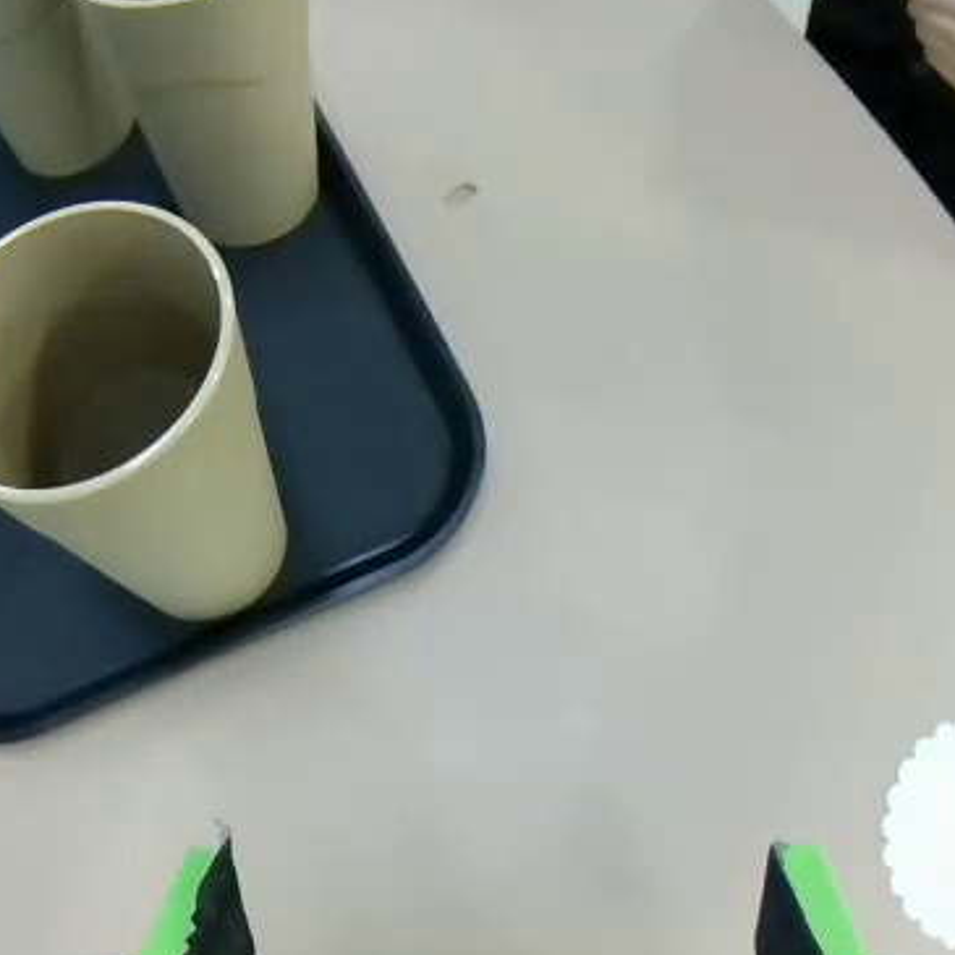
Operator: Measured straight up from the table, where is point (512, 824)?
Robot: 0.000 m
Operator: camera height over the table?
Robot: 0.353 m
